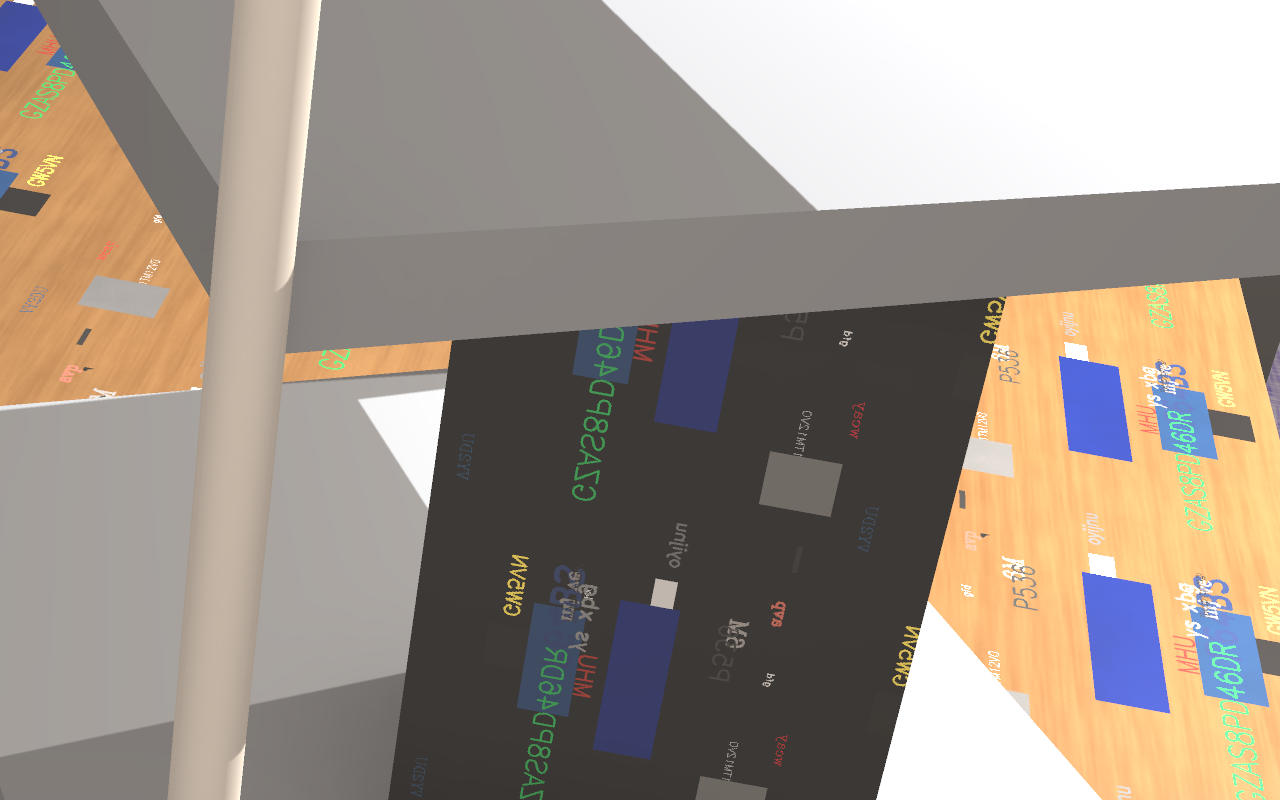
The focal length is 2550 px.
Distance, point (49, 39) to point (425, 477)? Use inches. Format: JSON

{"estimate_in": 30.3}

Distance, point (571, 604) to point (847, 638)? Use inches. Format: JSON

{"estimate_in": 2.1}

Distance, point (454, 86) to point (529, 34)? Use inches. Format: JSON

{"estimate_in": 1.1}

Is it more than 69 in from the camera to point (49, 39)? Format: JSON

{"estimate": false}

